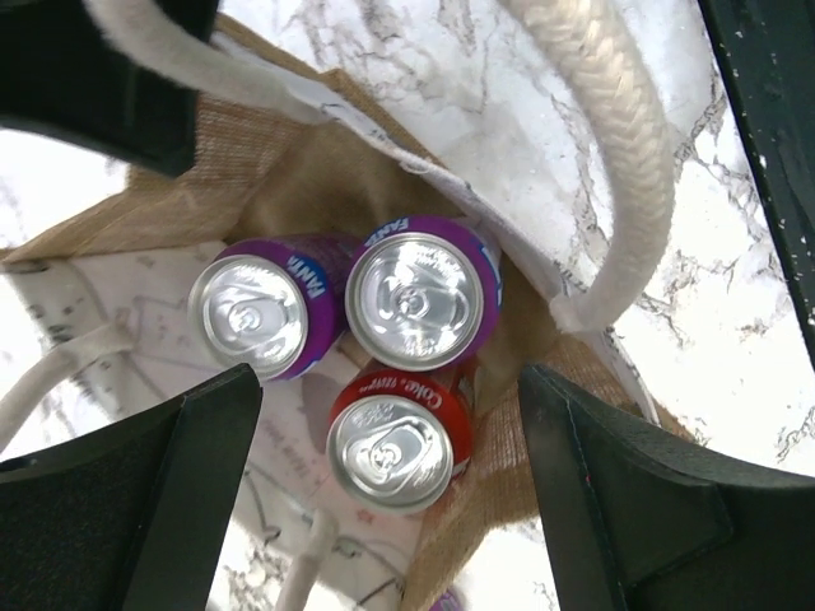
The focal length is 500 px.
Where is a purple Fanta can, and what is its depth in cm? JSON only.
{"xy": [414, 299], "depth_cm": 19.4}
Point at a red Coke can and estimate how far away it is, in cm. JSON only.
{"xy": [389, 451], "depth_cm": 20.6}
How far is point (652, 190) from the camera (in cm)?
7.7
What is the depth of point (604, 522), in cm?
8.6
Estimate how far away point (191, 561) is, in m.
0.10
